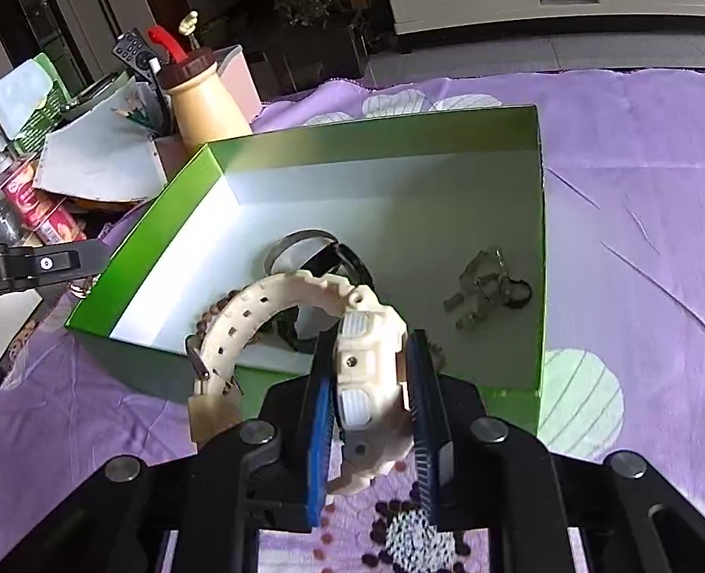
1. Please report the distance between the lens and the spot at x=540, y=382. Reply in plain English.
The depth of the spot at x=540, y=382 is 14.4 cm.
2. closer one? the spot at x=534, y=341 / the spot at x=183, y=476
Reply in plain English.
Of the spot at x=183, y=476 and the spot at x=534, y=341, the one nearer the lens is the spot at x=183, y=476.
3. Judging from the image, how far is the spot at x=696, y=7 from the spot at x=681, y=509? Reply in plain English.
The distance from the spot at x=696, y=7 to the spot at x=681, y=509 is 201.7 cm.
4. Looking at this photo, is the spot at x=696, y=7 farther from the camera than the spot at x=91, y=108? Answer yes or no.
Yes
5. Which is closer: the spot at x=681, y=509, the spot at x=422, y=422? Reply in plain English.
Of the two, the spot at x=681, y=509 and the spot at x=422, y=422, the one nearest the camera is the spot at x=681, y=509.
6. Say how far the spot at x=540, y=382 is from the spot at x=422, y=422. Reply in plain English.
The actual distance between the spot at x=540, y=382 and the spot at x=422, y=422 is close to 7.9 cm.
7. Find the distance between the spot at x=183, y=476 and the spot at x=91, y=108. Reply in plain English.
Measured in 3D, the distance from the spot at x=183, y=476 to the spot at x=91, y=108 is 59.0 cm.
